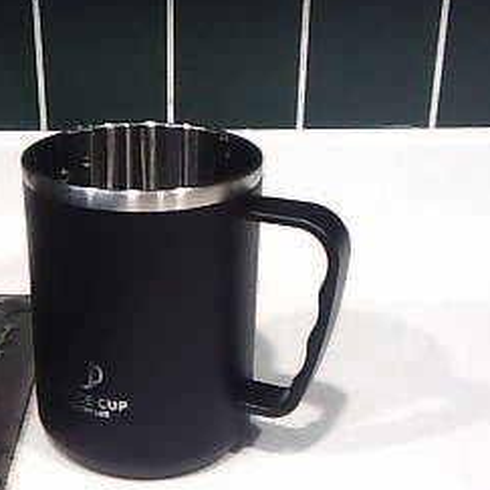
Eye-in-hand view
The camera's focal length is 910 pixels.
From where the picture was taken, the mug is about 11.7in away.
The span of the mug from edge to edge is 4.2in.
